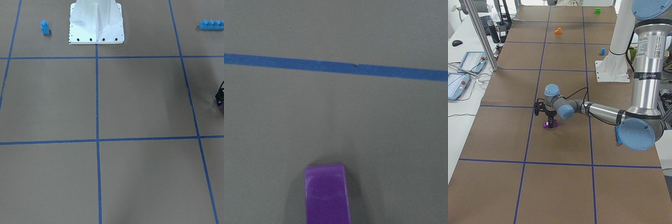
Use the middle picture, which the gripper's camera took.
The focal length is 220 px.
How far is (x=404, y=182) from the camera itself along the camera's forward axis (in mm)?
186

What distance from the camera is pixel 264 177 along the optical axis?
179 millimetres

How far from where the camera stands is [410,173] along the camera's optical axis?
18.8 cm

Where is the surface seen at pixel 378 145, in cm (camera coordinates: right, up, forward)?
(3.6, -2.9, 18.8)

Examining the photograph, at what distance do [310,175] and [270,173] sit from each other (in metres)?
0.044

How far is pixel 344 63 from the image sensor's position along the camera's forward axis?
0.642ft

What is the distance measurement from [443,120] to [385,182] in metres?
0.075

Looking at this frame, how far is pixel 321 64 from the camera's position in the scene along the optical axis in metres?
0.194

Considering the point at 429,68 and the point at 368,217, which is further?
the point at 429,68

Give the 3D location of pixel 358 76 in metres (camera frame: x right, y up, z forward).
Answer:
(0.020, 0.032, 0.195)

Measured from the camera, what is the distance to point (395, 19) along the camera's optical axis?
7.99 inches

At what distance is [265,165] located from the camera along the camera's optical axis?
18.1 cm

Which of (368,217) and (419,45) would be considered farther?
(419,45)

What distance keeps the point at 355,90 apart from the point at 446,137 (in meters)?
0.089

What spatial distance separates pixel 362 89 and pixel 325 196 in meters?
0.094

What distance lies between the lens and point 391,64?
19.9 cm

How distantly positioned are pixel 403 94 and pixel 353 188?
0.092 metres

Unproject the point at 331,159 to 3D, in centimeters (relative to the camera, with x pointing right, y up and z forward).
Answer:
(-0.3, -4.0, 18.5)

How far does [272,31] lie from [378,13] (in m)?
0.098

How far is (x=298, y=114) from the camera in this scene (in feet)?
0.615
